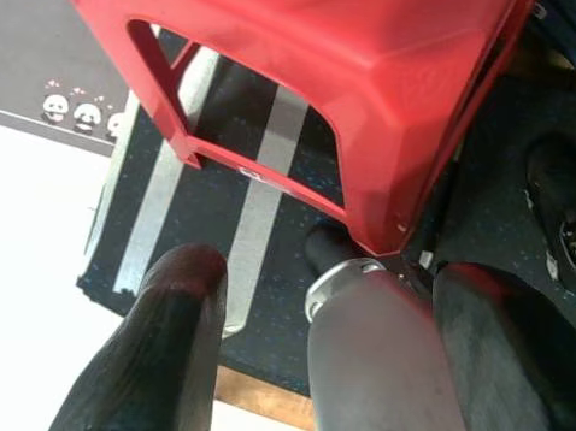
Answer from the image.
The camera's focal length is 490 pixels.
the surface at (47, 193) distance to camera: 71.3 centimetres.
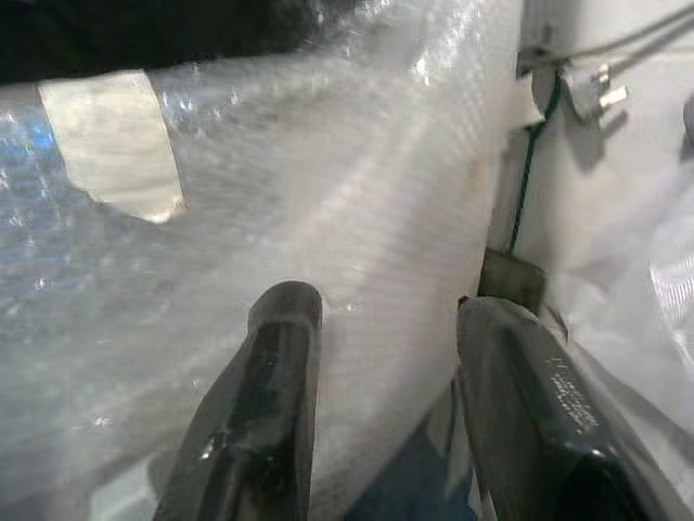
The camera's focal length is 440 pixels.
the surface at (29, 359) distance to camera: 14.1 centimetres.
